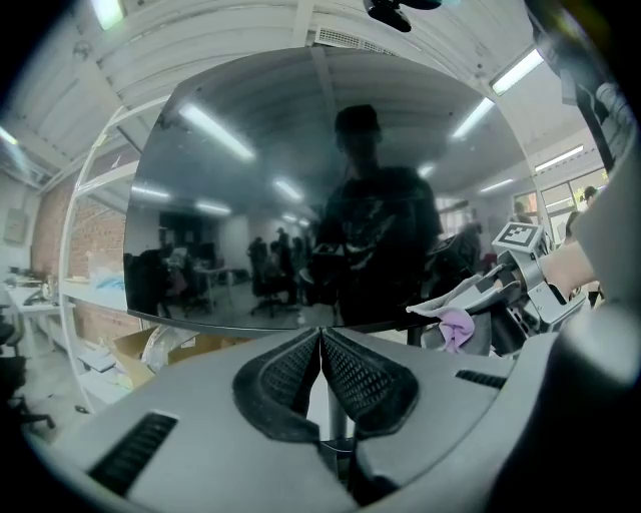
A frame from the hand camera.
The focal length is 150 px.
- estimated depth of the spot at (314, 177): 21 cm
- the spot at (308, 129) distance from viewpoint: 22 cm
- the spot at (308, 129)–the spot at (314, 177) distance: 11 cm
